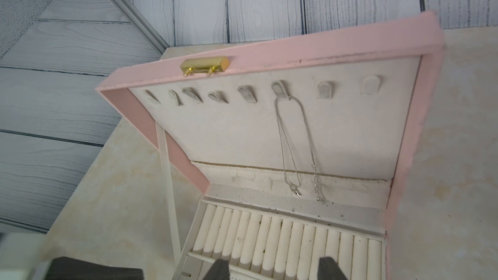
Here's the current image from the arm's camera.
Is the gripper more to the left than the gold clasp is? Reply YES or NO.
NO
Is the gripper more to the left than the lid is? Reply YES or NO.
YES
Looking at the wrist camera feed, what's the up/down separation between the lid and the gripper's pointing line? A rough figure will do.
up: 7cm
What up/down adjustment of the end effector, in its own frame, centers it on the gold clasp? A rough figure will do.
up: 7cm
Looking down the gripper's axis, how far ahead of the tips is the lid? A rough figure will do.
about 6cm
